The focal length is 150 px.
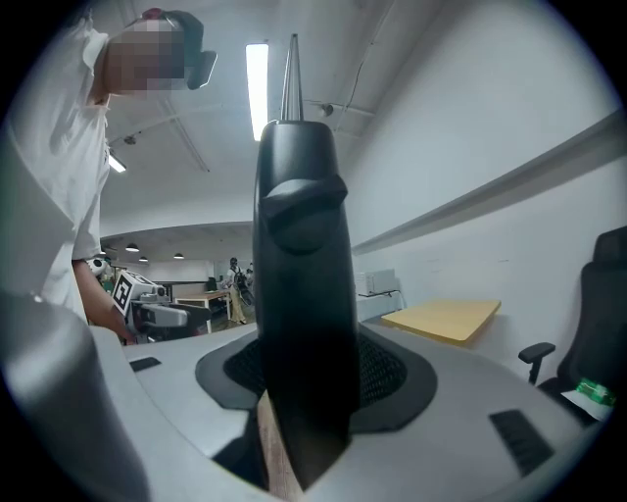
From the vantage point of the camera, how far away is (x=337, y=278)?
7.2 cm

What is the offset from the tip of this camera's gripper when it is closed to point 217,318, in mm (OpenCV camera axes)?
(-2752, 1921, 3492)

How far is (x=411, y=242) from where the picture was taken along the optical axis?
5.106ft

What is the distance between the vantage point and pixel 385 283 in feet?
5.703

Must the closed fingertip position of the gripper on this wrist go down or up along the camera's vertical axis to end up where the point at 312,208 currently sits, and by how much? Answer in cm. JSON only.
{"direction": "up", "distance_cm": 7.3}

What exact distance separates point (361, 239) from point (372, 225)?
1.341 feet

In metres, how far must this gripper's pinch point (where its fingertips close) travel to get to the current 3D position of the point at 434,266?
1.702

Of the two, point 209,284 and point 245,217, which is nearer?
point 245,217

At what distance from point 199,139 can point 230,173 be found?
1.111 m

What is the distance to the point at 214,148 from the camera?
7.181 feet

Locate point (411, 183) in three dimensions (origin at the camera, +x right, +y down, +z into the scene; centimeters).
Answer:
(107.1, -71.9, 136.4)

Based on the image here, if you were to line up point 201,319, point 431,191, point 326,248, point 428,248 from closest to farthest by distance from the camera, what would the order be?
point 326,248, point 201,319, point 431,191, point 428,248

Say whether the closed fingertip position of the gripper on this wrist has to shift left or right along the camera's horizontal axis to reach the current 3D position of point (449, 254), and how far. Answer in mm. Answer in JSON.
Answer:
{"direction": "right", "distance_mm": 1267}

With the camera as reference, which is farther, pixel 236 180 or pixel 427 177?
pixel 236 180

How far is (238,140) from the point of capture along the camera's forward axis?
2154 millimetres

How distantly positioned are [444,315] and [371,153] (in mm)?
2242

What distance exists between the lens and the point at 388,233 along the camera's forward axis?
192.4 centimetres

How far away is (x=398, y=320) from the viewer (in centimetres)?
91.0

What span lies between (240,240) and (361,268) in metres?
5.328

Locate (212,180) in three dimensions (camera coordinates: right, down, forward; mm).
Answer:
(-2346, -1586, 2837)

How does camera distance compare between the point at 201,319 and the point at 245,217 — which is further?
the point at 245,217

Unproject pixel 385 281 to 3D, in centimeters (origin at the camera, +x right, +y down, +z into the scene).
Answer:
(90.6, 40.9, 174.2)

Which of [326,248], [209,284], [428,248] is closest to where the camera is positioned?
[326,248]

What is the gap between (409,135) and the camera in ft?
3.990

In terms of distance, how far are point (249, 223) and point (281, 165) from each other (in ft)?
10.876

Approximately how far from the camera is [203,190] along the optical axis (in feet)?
9.068

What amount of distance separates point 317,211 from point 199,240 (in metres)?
7.259
